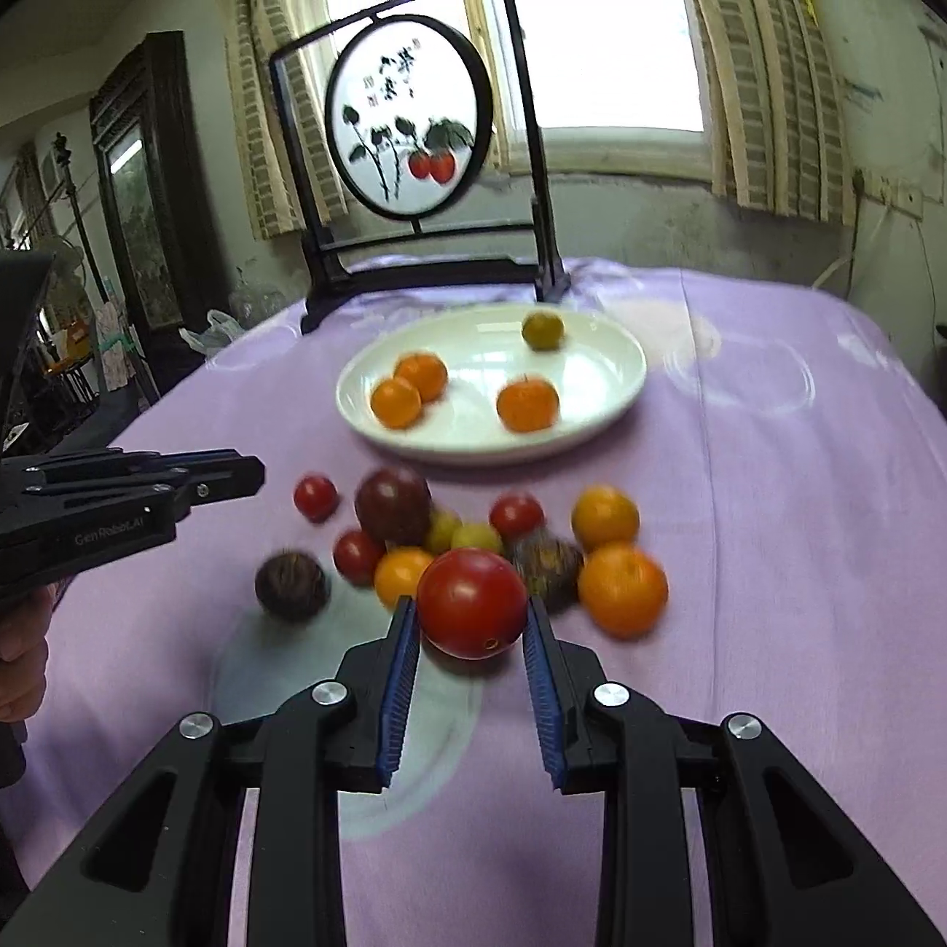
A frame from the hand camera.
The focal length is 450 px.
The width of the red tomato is 1.1 inches.
